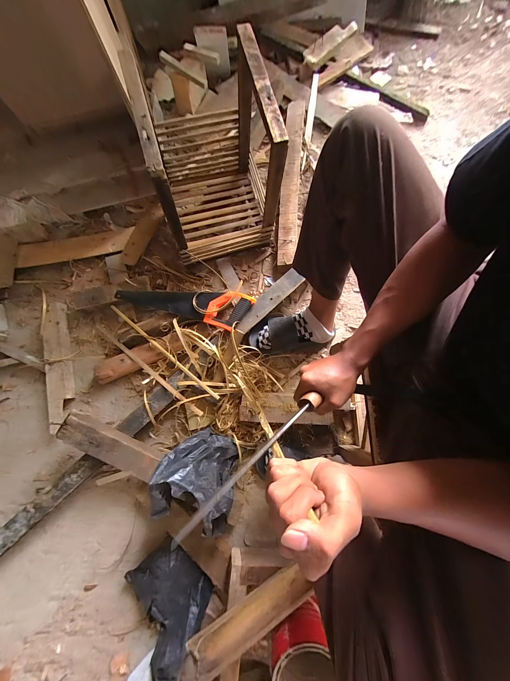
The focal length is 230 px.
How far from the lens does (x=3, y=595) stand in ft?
2.014

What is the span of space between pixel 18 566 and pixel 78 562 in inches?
6.18

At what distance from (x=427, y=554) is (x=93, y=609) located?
83.8 centimetres

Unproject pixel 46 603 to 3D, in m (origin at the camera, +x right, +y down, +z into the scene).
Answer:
(-0.555, 0.697, 0.610)

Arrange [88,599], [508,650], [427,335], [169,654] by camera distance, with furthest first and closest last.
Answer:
[88,599]
[169,654]
[427,335]
[508,650]

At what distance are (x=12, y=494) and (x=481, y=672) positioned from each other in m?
1.033

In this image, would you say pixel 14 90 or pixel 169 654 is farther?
pixel 14 90

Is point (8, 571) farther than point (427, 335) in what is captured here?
Yes

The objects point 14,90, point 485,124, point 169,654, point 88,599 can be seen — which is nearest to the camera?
point 169,654

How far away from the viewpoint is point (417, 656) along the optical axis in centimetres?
23.3

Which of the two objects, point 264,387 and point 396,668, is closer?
point 396,668

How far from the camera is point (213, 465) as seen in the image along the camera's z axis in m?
0.575

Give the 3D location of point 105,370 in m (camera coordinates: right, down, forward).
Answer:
(-0.450, 0.090, 0.693)

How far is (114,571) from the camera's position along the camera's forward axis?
617 millimetres

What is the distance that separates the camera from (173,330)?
0.710m

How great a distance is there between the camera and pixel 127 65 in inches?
17.19

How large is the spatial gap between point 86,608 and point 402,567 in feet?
2.689

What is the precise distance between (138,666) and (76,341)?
2.838 feet

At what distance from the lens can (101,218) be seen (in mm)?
843

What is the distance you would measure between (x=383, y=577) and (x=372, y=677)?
8.1 centimetres

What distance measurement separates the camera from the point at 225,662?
45.1cm

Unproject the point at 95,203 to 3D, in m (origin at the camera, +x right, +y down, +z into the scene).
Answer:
(-0.585, -0.504, 0.844)

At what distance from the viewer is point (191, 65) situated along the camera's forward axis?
798 mm
